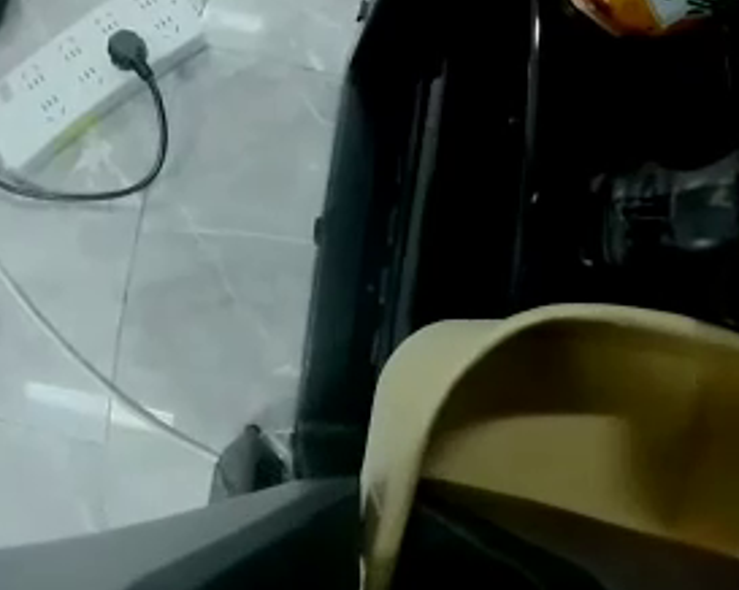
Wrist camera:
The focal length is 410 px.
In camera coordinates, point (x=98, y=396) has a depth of 350 millimeters.
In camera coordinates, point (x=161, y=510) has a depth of 373 millimeters.
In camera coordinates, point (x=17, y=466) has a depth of 332 millimeters.
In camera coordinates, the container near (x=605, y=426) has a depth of 129 millimeters.
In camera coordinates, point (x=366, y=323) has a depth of 347 millimeters.
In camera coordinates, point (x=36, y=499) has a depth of 339 millimeters.
